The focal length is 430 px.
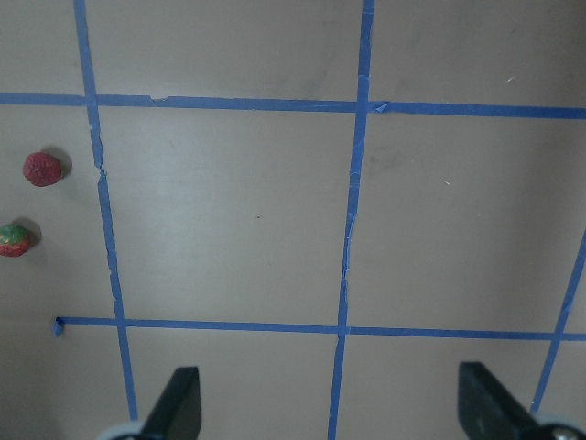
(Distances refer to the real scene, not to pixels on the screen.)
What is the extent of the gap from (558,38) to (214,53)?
290 mm

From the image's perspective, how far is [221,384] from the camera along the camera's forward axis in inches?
19.48

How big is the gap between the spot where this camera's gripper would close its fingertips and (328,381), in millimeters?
354

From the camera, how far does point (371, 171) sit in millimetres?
399

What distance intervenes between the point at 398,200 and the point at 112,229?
28.5 centimetres

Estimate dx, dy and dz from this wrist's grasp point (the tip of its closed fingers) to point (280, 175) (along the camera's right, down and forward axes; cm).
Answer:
(-2.5, -10.1, 24.2)

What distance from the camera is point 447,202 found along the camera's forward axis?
0.409 meters

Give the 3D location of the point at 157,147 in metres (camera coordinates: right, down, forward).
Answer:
(-0.127, -0.069, 0.395)

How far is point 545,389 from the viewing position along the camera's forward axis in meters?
0.488

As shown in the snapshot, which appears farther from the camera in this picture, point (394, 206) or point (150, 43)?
point (394, 206)

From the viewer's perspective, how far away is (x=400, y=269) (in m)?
0.436

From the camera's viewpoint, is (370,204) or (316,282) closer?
(370,204)

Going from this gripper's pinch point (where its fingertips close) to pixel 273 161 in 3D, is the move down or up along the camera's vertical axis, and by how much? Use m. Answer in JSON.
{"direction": "up", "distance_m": 0.114}

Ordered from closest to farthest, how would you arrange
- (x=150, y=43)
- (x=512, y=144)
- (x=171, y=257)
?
(x=150, y=43), (x=512, y=144), (x=171, y=257)

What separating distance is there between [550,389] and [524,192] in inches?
9.79

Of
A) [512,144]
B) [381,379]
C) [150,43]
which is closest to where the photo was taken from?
[150,43]

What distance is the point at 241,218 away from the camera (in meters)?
0.419

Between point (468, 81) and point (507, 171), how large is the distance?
0.094m

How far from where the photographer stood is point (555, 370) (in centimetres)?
47.8

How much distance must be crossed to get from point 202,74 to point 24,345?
367 mm

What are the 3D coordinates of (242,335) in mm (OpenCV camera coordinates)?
(-58, 125, 469)

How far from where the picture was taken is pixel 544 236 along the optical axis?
1.376 ft

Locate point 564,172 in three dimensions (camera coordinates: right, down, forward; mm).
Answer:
(252, -46, 396)

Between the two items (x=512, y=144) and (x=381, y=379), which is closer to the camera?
(x=512, y=144)

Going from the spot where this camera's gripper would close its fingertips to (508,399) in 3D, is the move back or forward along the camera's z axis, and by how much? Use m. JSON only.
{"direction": "back", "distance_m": 0.042}

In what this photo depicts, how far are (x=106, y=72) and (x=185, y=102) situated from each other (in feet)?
0.235

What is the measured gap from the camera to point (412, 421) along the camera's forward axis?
50.9 cm
